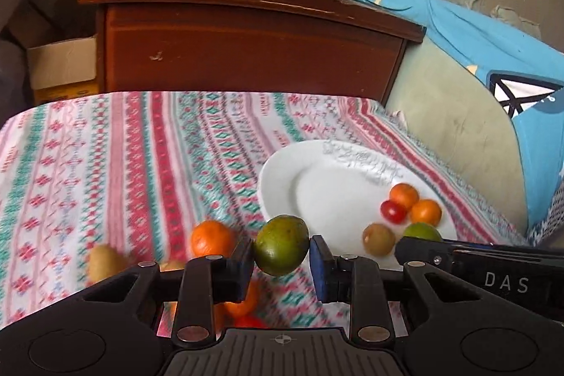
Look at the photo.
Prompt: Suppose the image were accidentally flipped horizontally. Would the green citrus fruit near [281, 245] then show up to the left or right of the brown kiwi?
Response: left

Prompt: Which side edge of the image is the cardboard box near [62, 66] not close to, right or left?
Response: right

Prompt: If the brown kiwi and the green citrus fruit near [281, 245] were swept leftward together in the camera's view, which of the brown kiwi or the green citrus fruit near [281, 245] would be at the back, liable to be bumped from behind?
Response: the green citrus fruit

